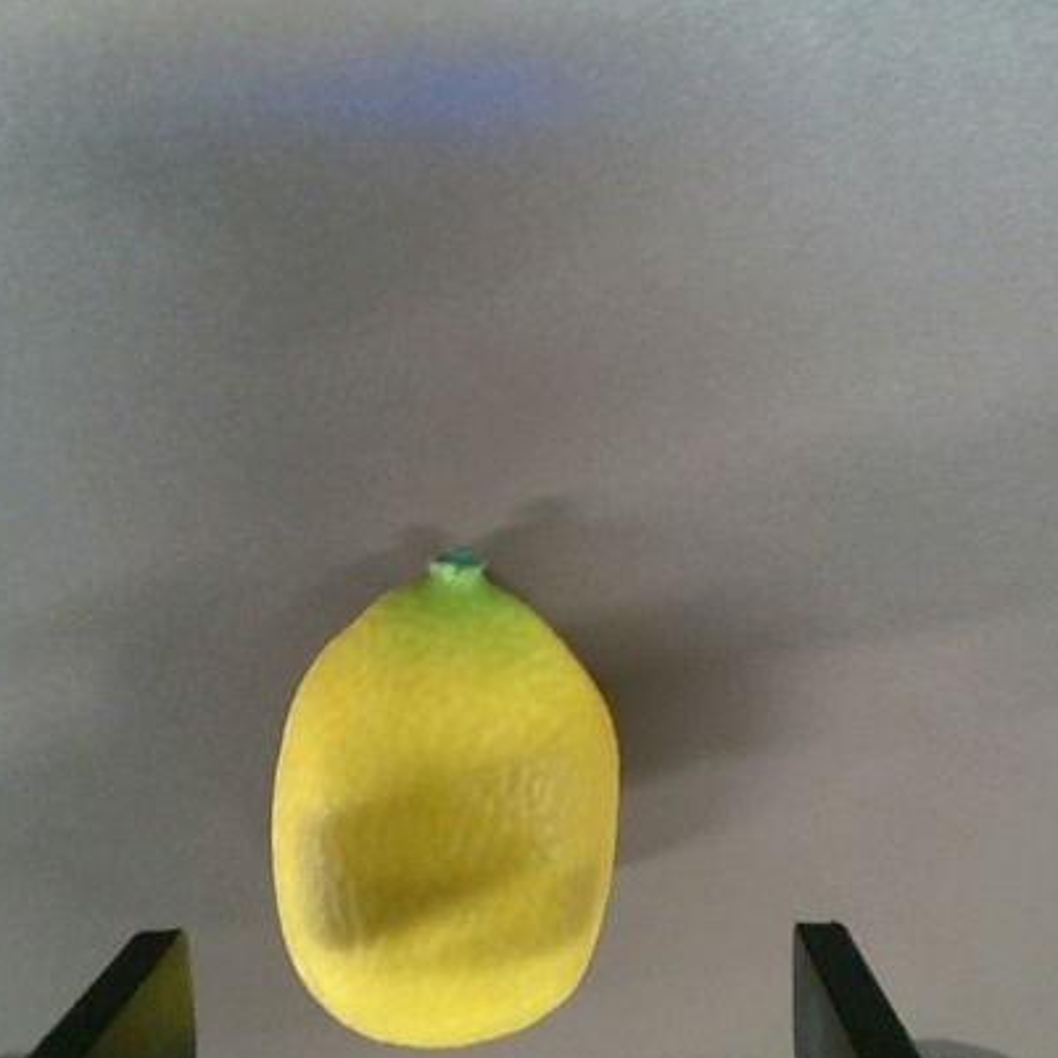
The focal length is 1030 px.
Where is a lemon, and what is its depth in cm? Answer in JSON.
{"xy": [447, 769], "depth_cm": 16.4}
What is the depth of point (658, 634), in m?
0.208
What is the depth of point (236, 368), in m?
0.183
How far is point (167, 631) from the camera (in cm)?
21.1
